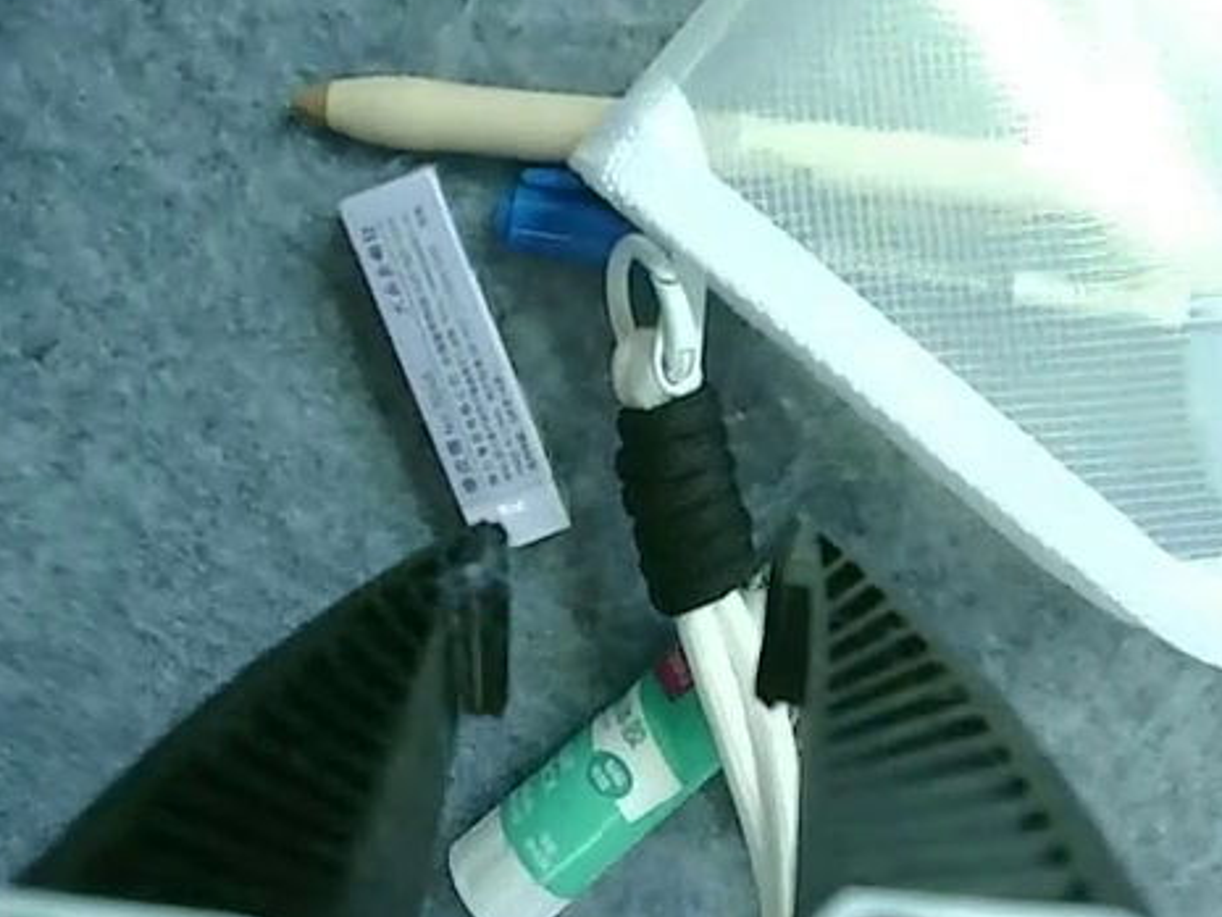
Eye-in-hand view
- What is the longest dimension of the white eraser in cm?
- 5.9 centimetres
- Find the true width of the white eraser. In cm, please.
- 1.6 centimetres
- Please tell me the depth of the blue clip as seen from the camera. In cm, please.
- 18.1 centimetres
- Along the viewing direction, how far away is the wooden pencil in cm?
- 17.9 centimetres
